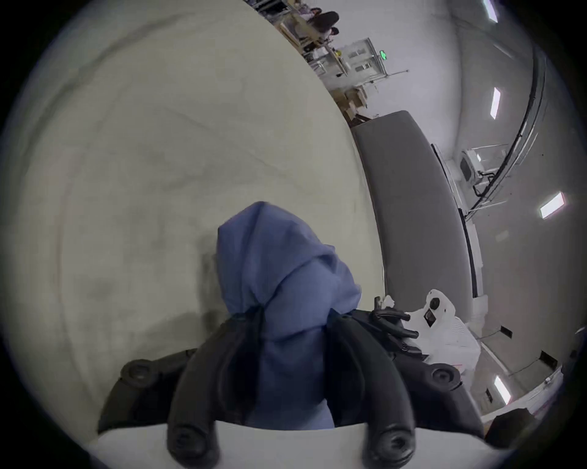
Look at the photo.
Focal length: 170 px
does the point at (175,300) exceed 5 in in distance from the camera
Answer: No.
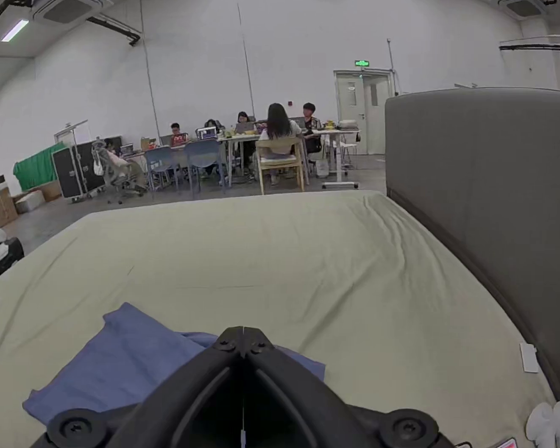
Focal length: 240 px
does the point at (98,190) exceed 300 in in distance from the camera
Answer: No.
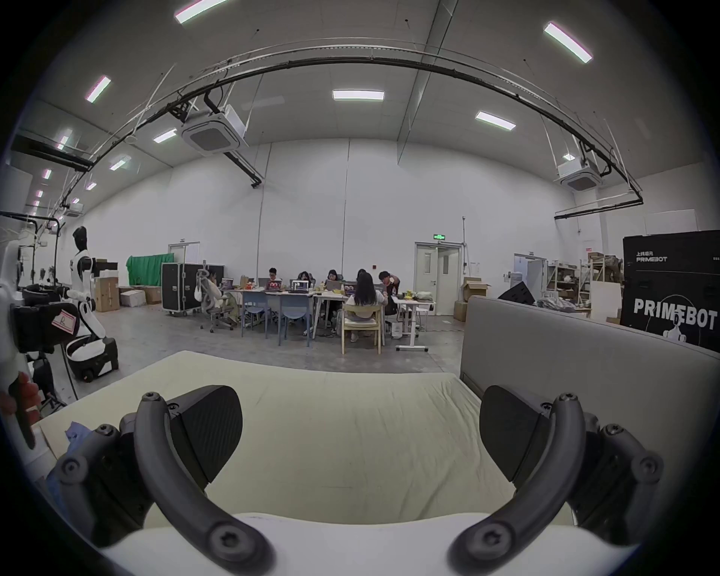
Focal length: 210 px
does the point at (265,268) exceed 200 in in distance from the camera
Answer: Yes.
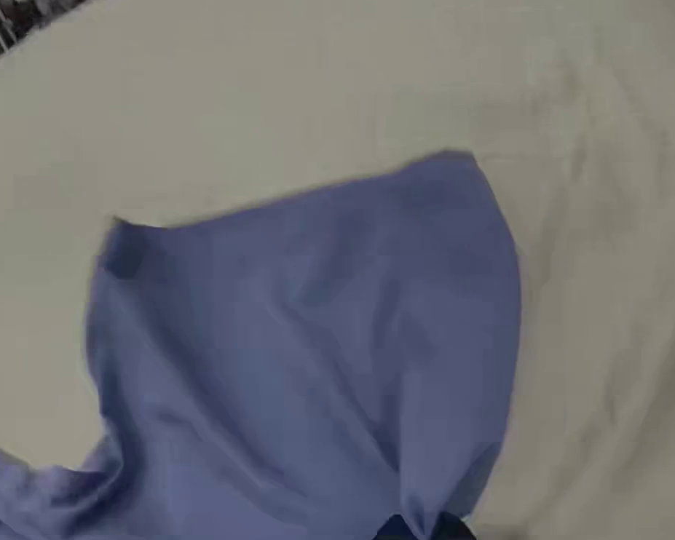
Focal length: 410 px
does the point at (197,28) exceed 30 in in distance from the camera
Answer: No.
